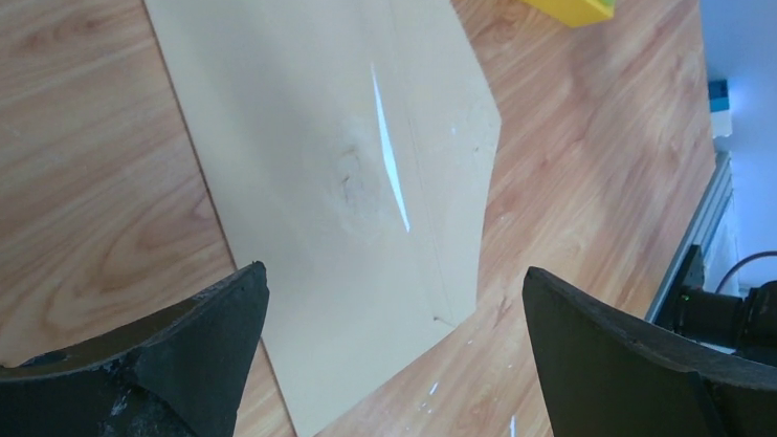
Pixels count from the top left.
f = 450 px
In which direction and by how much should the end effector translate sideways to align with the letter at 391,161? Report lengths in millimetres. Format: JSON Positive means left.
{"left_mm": 3}
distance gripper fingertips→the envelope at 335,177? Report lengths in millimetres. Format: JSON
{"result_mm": 74}
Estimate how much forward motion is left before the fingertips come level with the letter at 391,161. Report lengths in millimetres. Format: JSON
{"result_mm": 87}
